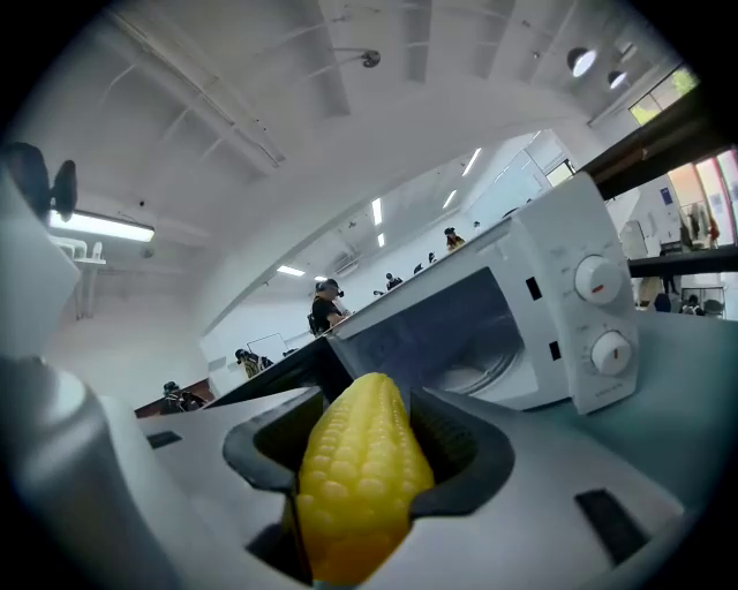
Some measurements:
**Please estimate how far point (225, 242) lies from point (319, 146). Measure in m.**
1.912 meters or so.

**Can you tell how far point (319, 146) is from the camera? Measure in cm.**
187.1 centimeters from the camera.

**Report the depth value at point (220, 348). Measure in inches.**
Looks like 99.5 inches.

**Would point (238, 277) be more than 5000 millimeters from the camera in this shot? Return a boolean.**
False

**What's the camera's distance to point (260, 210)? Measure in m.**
The camera is 1.989 meters from point (260, 210).

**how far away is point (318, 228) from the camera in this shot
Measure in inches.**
Point (318, 228) sits about 76.2 inches away.

